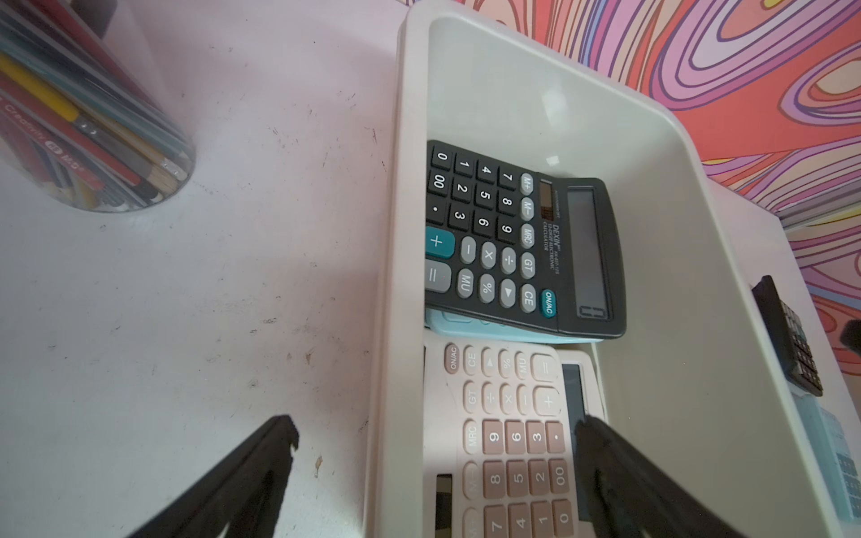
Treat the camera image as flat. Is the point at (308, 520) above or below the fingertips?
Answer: below
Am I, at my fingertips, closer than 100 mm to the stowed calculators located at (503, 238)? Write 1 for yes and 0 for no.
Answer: 0
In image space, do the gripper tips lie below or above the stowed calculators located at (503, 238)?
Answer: below
